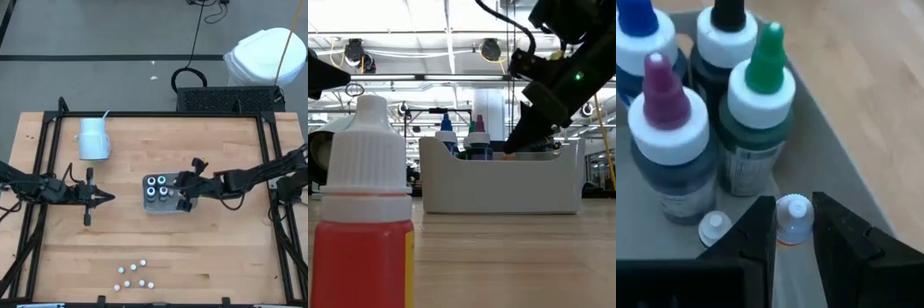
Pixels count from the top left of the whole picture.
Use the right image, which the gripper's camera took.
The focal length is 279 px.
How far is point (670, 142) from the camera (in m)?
0.091
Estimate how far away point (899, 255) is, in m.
0.060
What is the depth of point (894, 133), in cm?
24.5
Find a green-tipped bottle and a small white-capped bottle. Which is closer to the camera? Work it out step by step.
Green-tipped bottle: at (766, 77), depth ≈ 9.8 cm
Small white-capped bottle: at (715, 224), depth ≈ 13.4 cm
Depths: 9.8 < 13.4
Closer: green-tipped bottle
